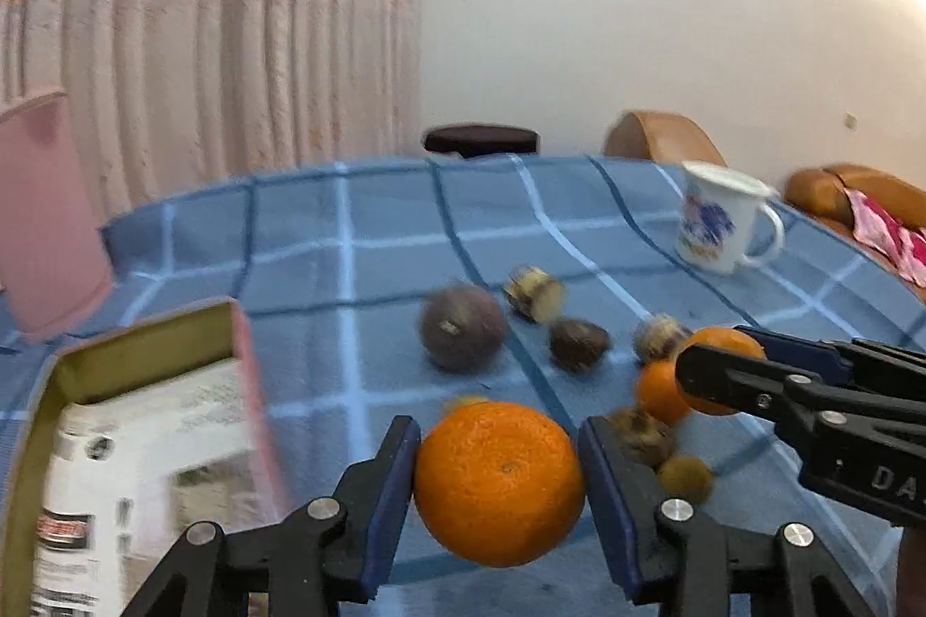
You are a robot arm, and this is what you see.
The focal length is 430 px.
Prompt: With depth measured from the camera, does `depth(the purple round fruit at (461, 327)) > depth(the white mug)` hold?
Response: No.

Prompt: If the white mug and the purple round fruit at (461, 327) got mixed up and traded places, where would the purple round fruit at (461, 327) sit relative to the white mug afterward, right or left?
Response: Right.

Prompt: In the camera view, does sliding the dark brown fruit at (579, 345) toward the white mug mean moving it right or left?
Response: Right.

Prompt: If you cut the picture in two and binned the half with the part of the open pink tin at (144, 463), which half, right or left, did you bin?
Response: Left.

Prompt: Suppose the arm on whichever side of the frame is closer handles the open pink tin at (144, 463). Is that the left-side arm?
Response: Yes.

